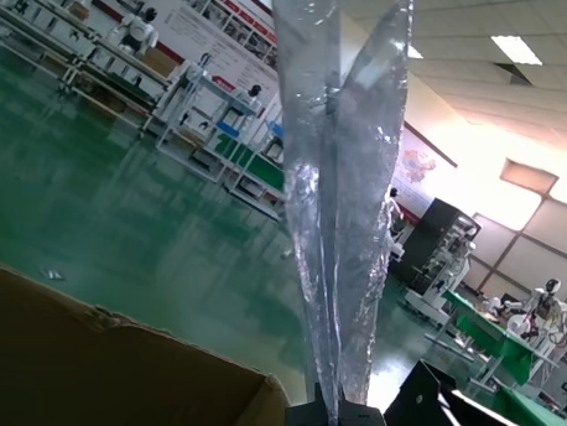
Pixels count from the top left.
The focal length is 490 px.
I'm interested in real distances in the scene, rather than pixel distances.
Calculate the distance from pixel 258,424 to pixel 138,16.
Answer: I get 7.36 metres.
what is distance between pixel 388,347 and pixel 114,420
Answer: About 4.28 metres apart.
Need to know the nearer one: pixel 100,46 or pixel 510,15.
Answer: Should be pixel 510,15.
Distance of pixel 100,46 relative to pixel 510,15?
Answer: My estimate is 4.75 metres.
